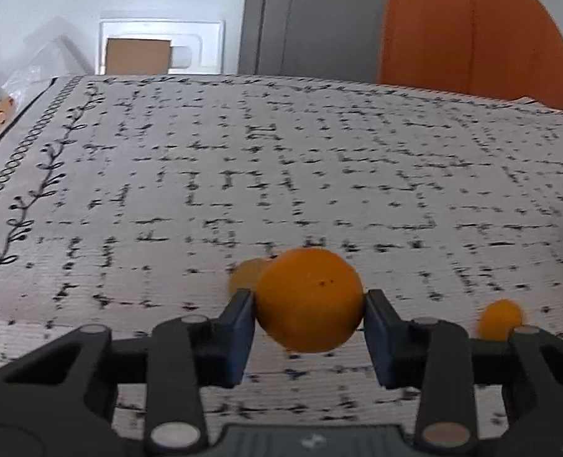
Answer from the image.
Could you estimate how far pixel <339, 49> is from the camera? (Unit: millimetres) Depth: 1654 mm.
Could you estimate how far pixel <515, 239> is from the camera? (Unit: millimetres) Depth: 293 mm.
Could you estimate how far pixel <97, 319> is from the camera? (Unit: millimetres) Depth: 204 mm.
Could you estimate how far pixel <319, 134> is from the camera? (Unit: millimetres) Depth: 385 mm.
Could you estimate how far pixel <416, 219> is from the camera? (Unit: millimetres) Depth: 298 mm.
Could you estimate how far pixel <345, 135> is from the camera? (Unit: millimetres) Depth: 389 mm.
